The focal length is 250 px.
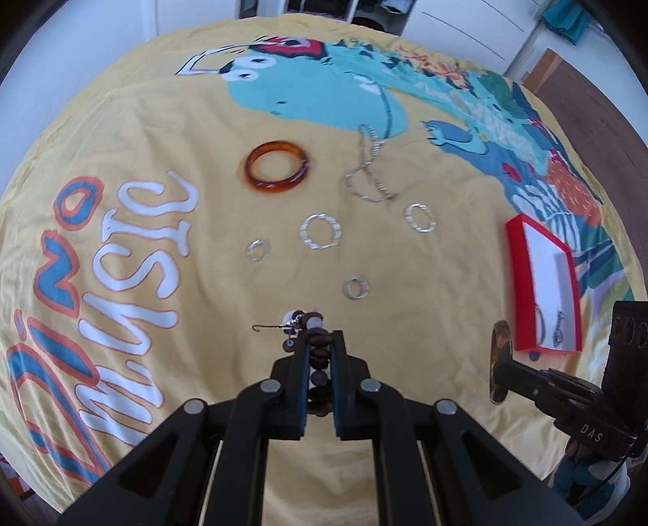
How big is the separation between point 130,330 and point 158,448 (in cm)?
16.8

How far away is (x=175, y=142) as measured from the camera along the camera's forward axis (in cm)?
24.5

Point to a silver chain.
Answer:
(367,172)

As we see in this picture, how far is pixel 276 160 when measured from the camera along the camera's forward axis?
26.9 centimetres

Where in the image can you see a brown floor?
(600, 101)

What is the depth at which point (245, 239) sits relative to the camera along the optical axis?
23.0 cm

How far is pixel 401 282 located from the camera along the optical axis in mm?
246

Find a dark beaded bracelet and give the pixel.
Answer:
[318, 356]

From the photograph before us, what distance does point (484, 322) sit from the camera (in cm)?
24.8

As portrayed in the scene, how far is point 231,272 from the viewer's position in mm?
214

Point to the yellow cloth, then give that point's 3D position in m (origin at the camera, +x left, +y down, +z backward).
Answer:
(203, 344), at (0.097, 0.059, -0.182)

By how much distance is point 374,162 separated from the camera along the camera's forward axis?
0.297m

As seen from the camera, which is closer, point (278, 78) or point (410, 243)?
point (410, 243)

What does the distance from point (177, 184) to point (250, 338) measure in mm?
183

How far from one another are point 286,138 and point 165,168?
0.155 metres

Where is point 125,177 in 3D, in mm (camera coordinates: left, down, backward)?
(236, -116, -216)

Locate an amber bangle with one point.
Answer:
[278, 168]

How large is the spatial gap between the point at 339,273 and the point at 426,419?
0.179 m

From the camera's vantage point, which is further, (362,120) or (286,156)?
(362,120)

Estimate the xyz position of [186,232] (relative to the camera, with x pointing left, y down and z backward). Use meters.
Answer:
(0.130, -0.039, -0.214)

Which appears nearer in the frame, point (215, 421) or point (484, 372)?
point (215, 421)

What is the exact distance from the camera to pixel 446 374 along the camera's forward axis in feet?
0.720
